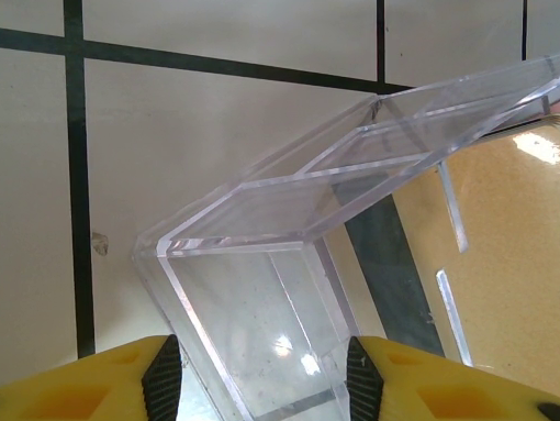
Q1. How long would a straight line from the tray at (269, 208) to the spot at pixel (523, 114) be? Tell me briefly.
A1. Roughly 5.8 cm in a straight line.

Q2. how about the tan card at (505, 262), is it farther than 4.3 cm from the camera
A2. Yes

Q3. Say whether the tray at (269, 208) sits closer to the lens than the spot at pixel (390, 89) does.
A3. Yes

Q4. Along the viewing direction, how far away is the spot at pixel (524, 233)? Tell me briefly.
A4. About 10.0 cm from the camera.

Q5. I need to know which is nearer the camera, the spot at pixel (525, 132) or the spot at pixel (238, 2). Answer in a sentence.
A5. The spot at pixel (525, 132) is closest.

